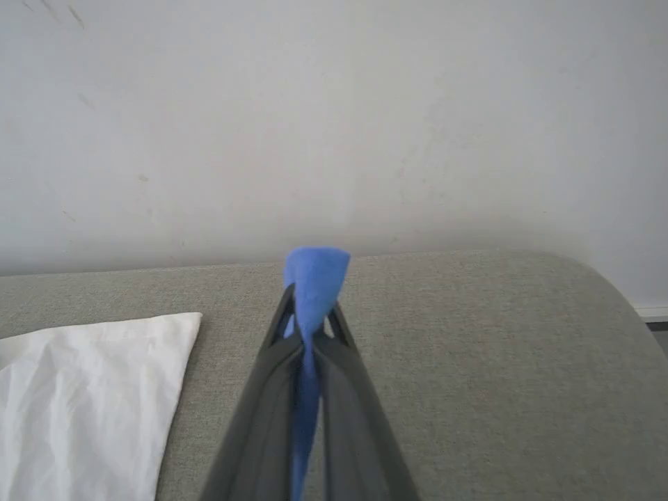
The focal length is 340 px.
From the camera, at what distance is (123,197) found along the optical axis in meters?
0.333

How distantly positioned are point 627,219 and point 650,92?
0.535 feet

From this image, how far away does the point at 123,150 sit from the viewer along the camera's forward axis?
0.951ft

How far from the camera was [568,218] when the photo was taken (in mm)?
384

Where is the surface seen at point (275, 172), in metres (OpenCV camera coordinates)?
(-0.056, -0.073, 0.318)

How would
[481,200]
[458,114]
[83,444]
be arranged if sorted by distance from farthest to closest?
[481,200] > [458,114] > [83,444]

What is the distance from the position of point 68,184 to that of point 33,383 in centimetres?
18.5

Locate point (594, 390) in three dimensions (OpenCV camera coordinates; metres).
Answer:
(0.182, 0.098, 0.248)

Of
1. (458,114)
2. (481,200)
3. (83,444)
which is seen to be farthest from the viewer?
(481,200)

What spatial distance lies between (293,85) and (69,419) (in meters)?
0.297

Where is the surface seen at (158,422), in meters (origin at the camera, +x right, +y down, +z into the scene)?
(-0.121, 0.119, 0.226)

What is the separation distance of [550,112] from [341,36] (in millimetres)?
182

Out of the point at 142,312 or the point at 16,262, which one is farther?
the point at 16,262

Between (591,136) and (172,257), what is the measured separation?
448 mm

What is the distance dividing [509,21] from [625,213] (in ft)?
0.894

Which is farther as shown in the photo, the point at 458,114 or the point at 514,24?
the point at 458,114

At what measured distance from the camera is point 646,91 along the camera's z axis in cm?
27.3

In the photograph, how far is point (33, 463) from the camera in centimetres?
21.0

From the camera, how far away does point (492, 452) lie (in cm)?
21.8

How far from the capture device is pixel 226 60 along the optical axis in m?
0.238

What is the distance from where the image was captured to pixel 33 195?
324 mm

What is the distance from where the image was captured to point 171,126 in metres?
0.275

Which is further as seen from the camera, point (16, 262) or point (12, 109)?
point (16, 262)
